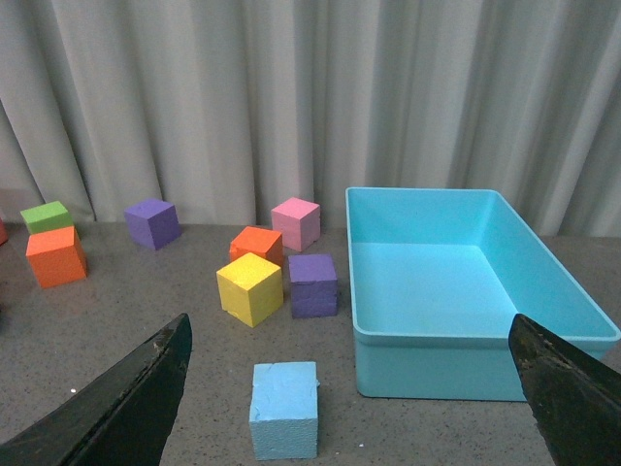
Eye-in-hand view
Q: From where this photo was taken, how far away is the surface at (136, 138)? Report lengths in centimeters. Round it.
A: About 64 centimeters.
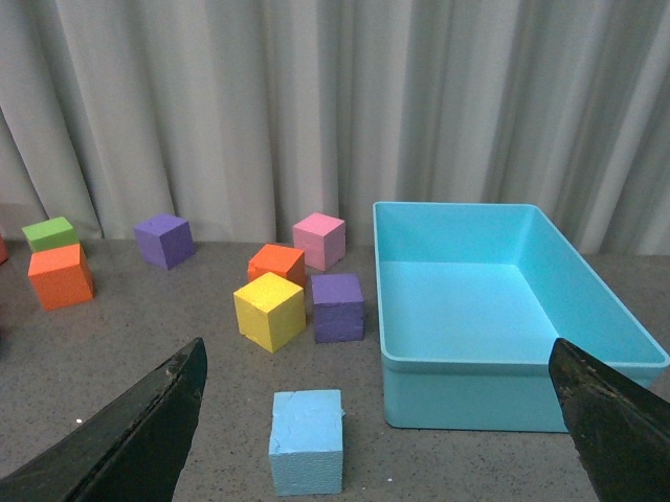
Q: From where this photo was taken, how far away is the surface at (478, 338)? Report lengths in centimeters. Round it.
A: About 50 centimeters.
